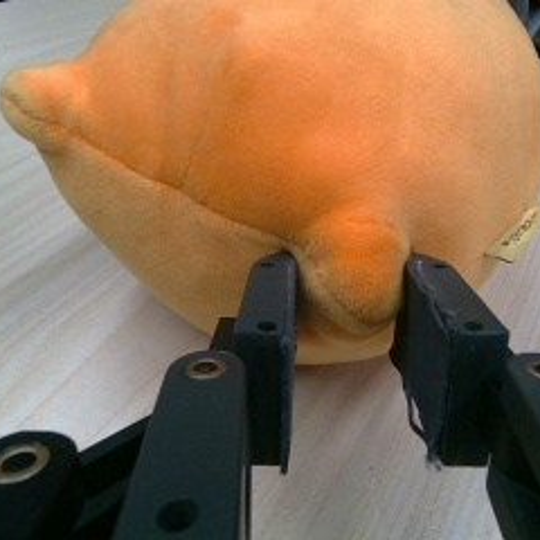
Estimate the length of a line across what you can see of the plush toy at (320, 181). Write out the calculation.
Real span ~ 12.5 cm
Endpoints: (55, 181), (538, 181)
Apparent span = 538 - 55 = 483 px
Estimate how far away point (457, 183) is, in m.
0.105
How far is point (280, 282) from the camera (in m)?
0.086
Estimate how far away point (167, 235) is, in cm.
11.7
